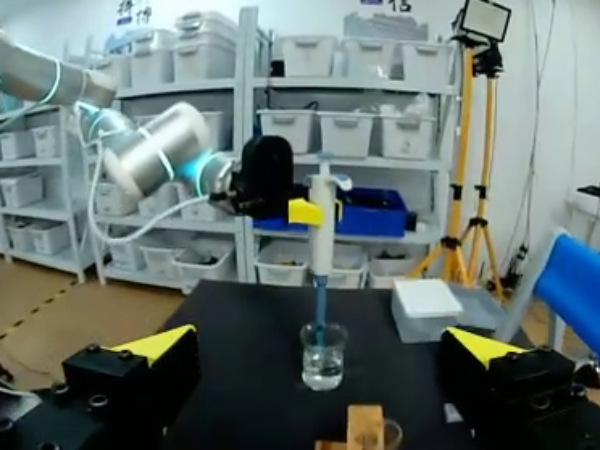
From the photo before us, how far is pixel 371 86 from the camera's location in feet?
5.396

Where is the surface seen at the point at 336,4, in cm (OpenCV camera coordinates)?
(23.1, -153.5, 200.3)

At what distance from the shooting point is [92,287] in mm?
2195

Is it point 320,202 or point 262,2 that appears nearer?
point 320,202

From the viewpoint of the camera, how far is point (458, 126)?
1.560m

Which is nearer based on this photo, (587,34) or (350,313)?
(350,313)

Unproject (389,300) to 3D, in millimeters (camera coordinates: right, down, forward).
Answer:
(188, 162, 694)

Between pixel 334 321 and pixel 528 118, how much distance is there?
2.345m

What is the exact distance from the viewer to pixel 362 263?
201.3 cm

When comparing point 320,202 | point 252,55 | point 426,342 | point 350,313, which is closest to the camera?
point 320,202

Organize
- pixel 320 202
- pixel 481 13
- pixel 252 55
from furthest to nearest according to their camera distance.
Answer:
1. pixel 252 55
2. pixel 481 13
3. pixel 320 202

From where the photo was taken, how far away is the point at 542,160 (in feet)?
6.838

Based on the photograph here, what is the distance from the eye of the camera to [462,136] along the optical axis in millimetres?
1541

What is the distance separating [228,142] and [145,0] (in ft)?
5.141

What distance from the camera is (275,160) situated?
432 millimetres

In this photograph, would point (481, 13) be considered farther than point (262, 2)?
No

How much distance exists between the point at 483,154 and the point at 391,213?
98.0 centimetres

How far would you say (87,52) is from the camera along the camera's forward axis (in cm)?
181.6

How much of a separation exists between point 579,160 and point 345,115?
207.2 centimetres

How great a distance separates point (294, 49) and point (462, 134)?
981 mm

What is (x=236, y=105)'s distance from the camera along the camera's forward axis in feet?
5.839

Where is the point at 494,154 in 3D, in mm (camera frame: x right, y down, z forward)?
(1396, -506, 2132)

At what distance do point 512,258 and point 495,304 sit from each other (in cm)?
215.4
